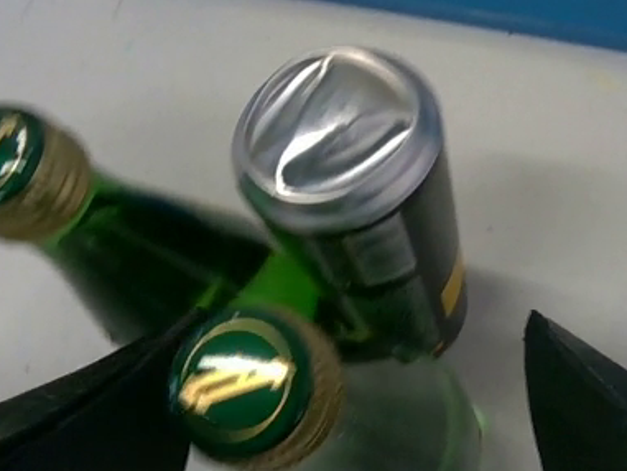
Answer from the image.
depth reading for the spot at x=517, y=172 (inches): 12
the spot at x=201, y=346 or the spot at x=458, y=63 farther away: spot at x=458, y=63
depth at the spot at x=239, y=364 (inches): 4
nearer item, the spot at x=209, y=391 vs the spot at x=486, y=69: spot at x=209, y=391
